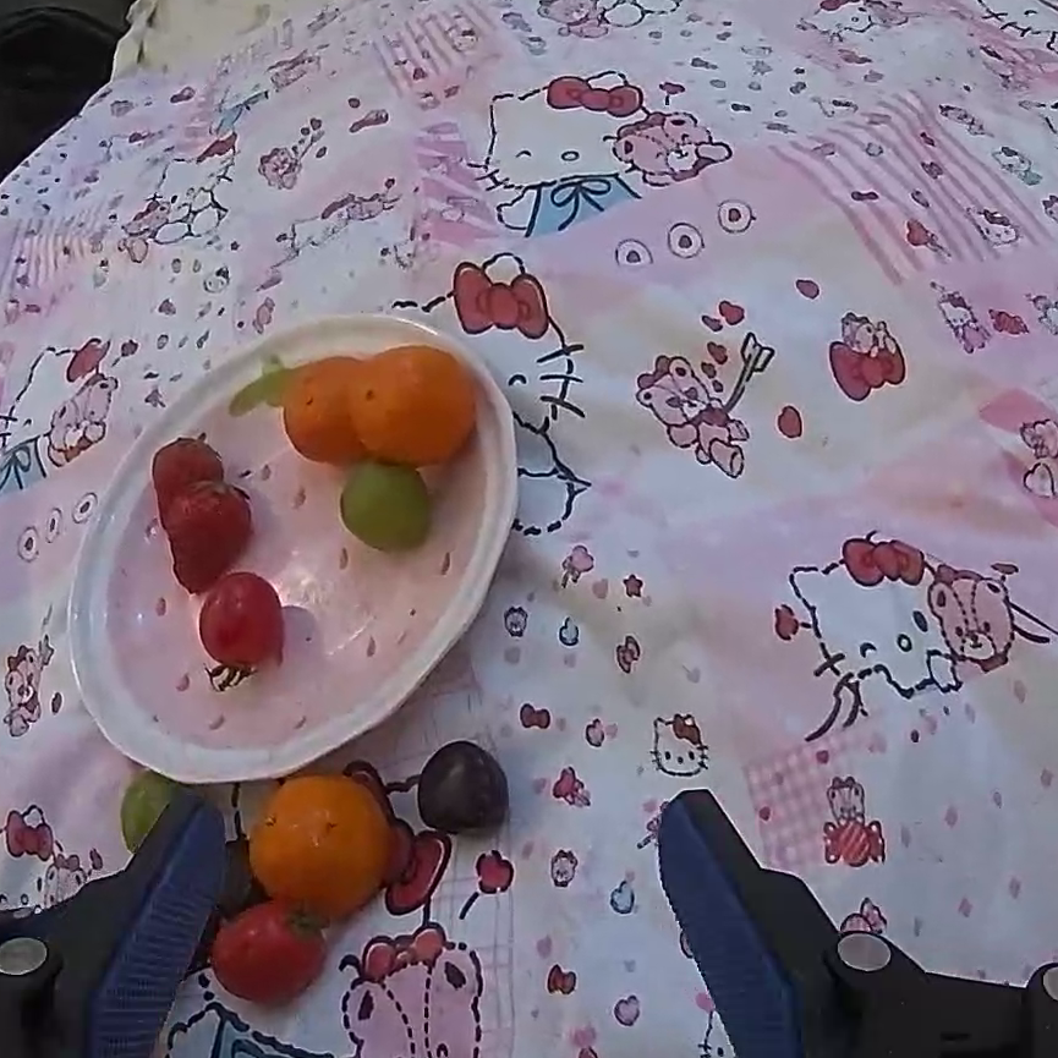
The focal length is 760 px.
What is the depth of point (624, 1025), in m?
0.15
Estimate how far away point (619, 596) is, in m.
0.21
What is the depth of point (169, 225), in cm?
44.1
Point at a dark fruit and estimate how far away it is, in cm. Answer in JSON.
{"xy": [460, 791], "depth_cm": 20.6}
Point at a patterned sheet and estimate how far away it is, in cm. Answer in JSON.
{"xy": [957, 323], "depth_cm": 19.0}
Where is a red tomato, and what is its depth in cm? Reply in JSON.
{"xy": [270, 952], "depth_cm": 18.9}
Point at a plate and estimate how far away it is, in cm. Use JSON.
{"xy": [372, 620], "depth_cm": 26.8}
